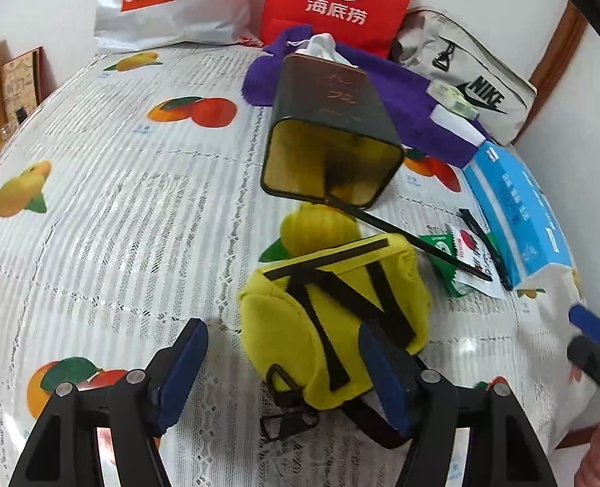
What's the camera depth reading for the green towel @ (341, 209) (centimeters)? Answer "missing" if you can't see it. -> missing
is there a dark tin here -> yep
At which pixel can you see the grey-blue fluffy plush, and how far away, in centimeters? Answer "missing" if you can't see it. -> missing
How far away does the purple towel @ (400, 87) sit from the point where this was shot (centimeters)? Answer "missing" if you can't see it. -> 36.3 centimetres
